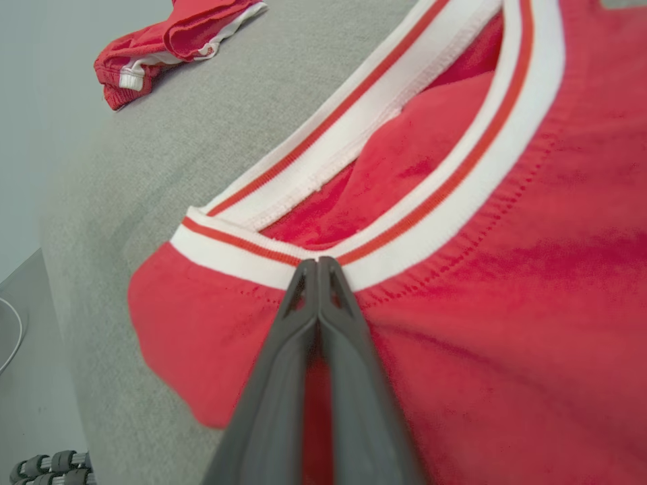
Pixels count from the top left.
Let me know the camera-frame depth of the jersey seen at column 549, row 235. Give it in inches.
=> ~3.5 inches.
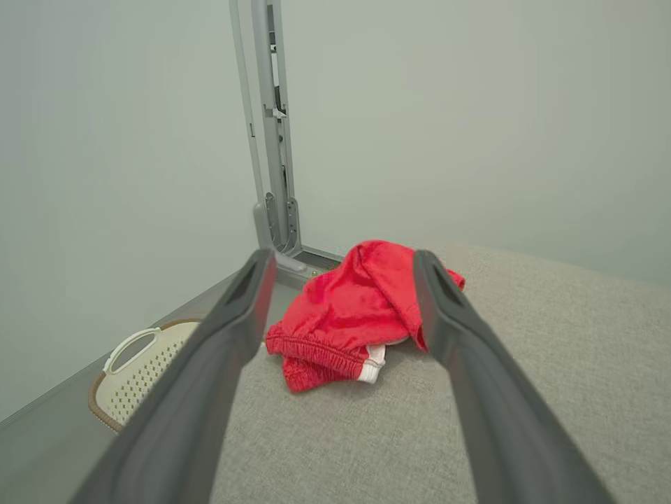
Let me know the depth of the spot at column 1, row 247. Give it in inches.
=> ~21.3 inches.
